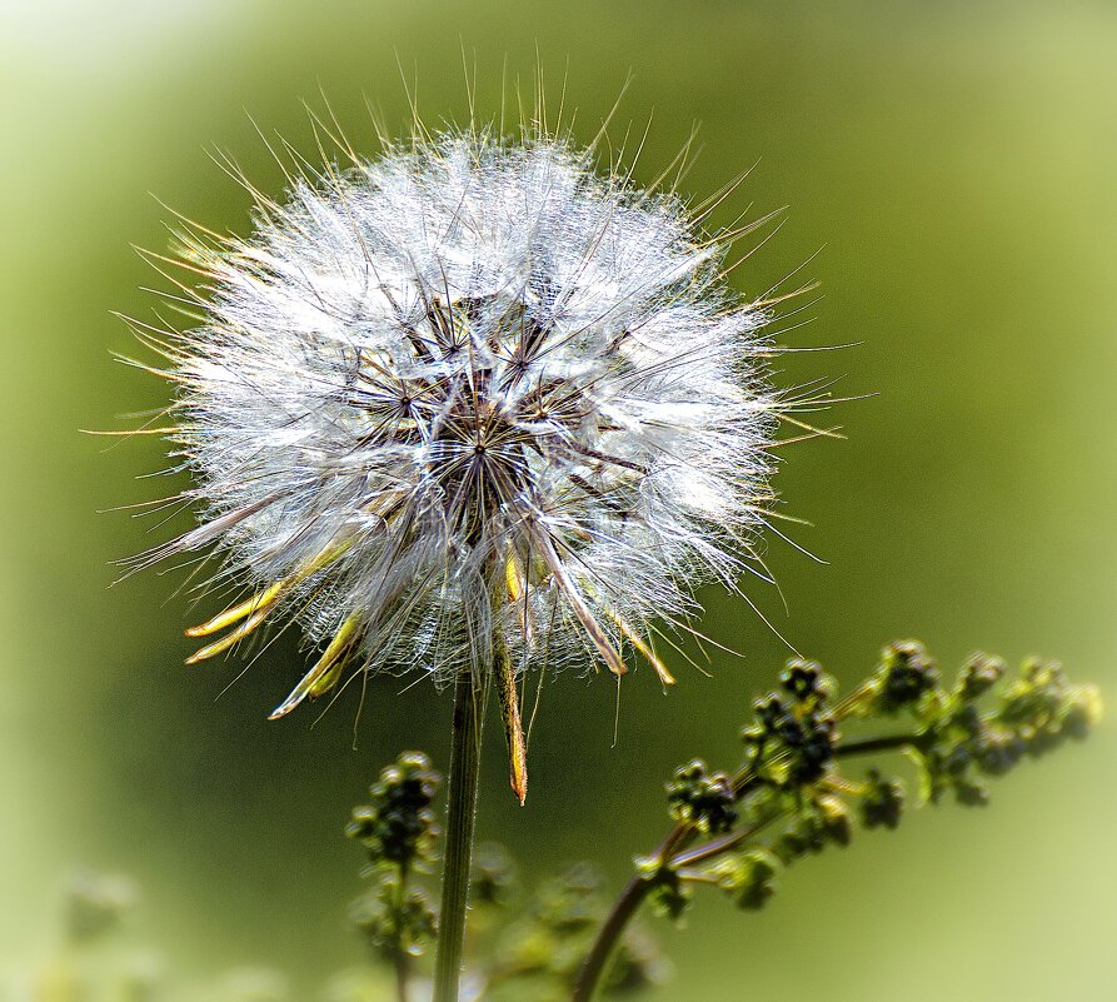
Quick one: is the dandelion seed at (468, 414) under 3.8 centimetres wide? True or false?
False.
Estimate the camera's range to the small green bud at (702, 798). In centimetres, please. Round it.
About 13 centimetres.
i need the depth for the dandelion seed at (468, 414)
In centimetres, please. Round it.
About 14 centimetres.
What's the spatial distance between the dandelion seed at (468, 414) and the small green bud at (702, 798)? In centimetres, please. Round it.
About 4 centimetres.
